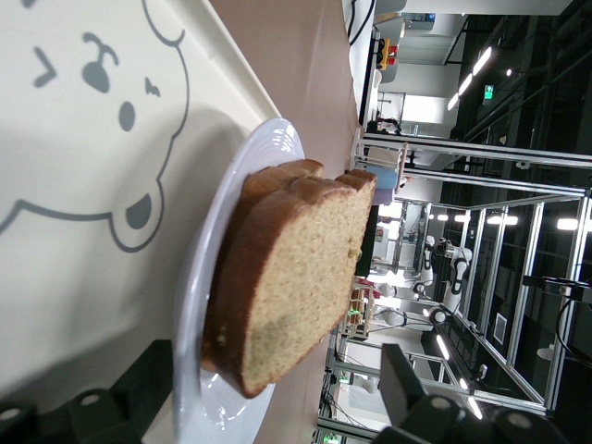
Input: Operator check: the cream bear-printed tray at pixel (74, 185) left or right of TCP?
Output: left
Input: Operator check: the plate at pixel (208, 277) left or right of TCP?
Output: left
